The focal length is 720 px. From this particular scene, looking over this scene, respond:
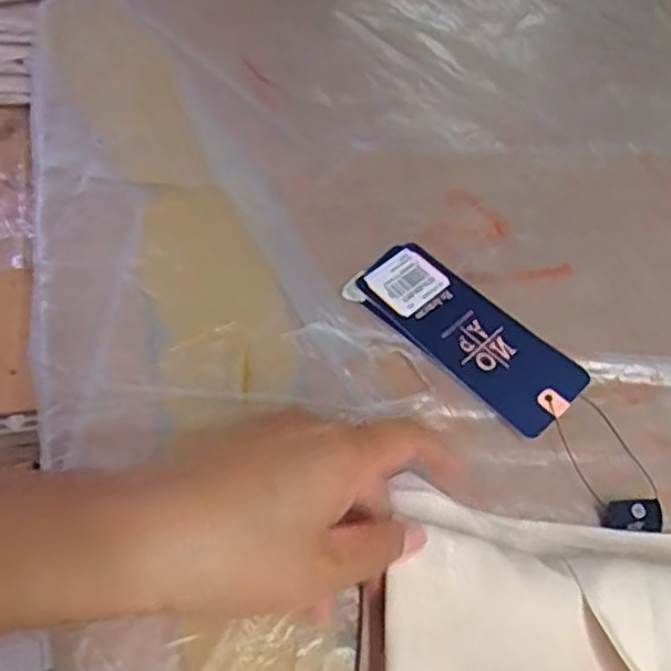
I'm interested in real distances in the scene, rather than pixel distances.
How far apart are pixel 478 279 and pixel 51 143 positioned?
9.92 inches

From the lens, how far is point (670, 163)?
1.354 feet

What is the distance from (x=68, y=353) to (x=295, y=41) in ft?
0.84

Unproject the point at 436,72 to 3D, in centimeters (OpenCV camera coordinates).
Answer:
(6.4, -16.6, 45.6)

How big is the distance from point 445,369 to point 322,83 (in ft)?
0.70

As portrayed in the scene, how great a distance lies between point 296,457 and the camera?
0.789 ft

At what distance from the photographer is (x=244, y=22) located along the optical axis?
18.40 inches

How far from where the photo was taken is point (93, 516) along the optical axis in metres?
0.22

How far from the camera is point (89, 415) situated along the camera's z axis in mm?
322

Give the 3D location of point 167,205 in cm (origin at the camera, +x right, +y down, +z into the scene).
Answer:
(-9.1, -7.1, 39.4)

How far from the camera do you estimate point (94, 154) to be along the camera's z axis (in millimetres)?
405

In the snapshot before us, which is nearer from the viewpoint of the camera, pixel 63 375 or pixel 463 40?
pixel 63 375

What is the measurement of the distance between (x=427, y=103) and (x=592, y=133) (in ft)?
0.33

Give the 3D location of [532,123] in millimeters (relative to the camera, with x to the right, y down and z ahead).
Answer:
(117, -126, 432)

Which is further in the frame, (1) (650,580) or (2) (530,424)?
(2) (530,424)

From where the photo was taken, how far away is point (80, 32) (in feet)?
1.49

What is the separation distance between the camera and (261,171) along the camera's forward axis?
1.336 feet

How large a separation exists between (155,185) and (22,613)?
9.78 inches

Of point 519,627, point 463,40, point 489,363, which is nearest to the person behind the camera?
point 519,627

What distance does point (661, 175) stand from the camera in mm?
407

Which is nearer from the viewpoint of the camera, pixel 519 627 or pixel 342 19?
pixel 519 627

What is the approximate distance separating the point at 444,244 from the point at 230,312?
0.12 metres

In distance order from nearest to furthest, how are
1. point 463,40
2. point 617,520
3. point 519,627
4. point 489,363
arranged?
point 519,627 → point 617,520 → point 489,363 → point 463,40
